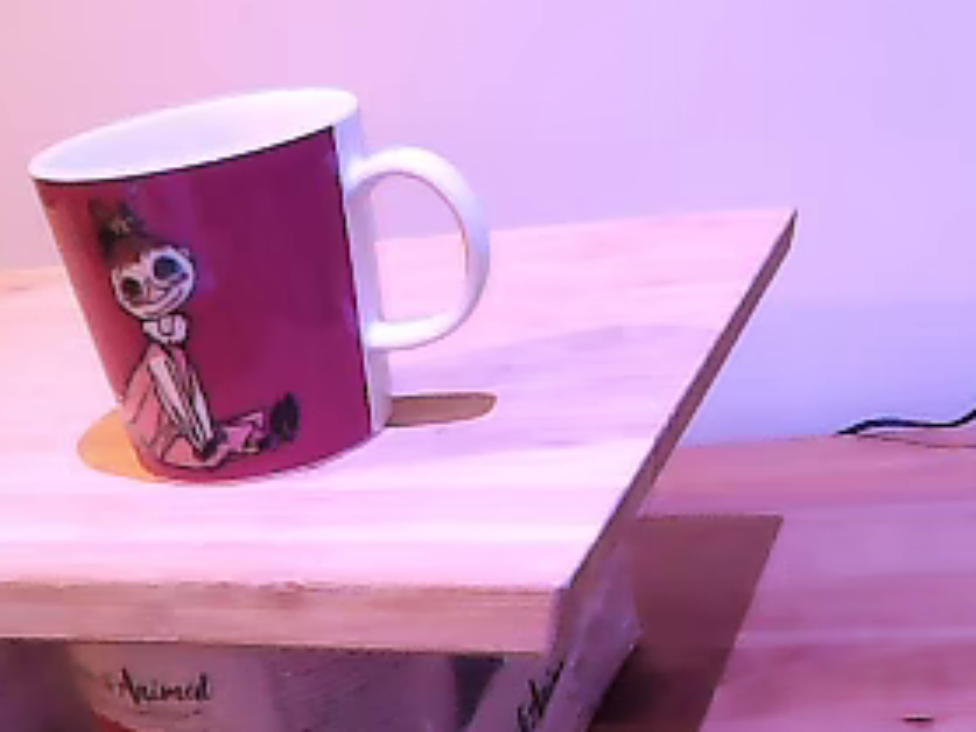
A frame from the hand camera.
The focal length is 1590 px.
In the real world, how wide is the mug seen at x=215, y=232? A rough figure will do. Tell me briefly.

The estimated width of the mug seen at x=215, y=232 is 0.10 m.

How far away does the mug seen at x=215, y=232 sit from the point where this was shot? A rough figure will do. Tell me briefly.

The camera sees the mug seen at x=215, y=232 at a depth of 0.37 m.

